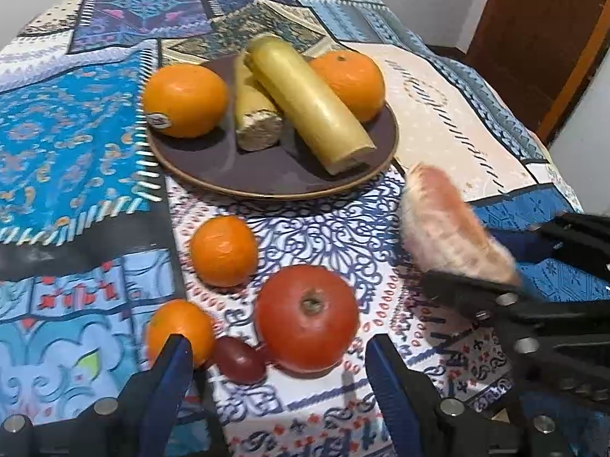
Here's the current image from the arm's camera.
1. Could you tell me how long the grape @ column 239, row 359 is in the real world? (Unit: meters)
0.027
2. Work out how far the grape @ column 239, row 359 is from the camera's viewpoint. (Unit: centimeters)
14.7
